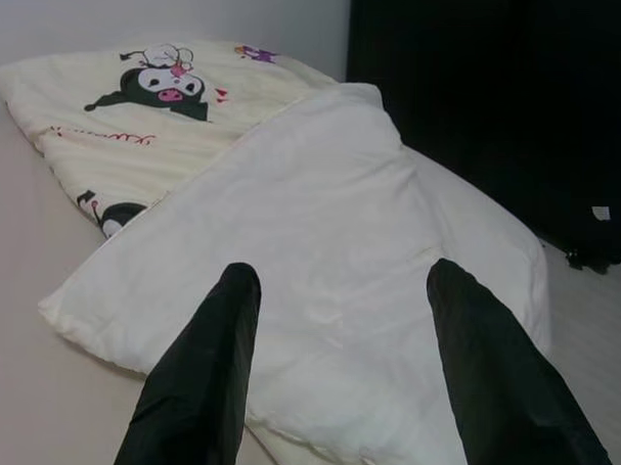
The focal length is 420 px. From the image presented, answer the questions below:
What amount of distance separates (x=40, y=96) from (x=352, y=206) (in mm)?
582

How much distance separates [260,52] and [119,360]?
75.1cm

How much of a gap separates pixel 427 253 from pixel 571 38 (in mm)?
755

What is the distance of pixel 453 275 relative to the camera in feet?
0.32

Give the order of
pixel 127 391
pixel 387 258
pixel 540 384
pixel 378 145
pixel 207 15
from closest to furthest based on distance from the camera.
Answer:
1. pixel 540 384
2. pixel 127 391
3. pixel 387 258
4. pixel 378 145
5. pixel 207 15

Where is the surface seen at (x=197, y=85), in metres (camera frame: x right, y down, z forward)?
(-0.217, -0.284, 0.800)

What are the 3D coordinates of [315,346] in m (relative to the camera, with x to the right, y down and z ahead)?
(0.005, 0.110, 0.401)

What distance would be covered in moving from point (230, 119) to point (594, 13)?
2.609 feet

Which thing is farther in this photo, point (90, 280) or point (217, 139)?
point (217, 139)

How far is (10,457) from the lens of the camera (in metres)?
0.39

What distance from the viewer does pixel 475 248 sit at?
1.848ft

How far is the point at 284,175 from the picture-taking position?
0.57m

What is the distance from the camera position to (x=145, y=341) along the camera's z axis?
397 millimetres

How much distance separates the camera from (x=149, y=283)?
43.7 cm

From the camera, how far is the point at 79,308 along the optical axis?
42.1 cm

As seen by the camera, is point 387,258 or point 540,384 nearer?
point 540,384

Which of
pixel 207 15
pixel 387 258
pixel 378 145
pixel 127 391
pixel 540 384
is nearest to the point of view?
pixel 540 384

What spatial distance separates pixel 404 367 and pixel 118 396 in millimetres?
294

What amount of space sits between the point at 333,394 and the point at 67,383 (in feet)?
0.94

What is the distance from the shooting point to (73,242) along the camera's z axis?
22.52 inches

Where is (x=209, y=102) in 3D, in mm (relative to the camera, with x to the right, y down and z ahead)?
(-186, -240, 765)

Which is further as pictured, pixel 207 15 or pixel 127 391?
pixel 207 15

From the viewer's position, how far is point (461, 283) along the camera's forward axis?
0.09m
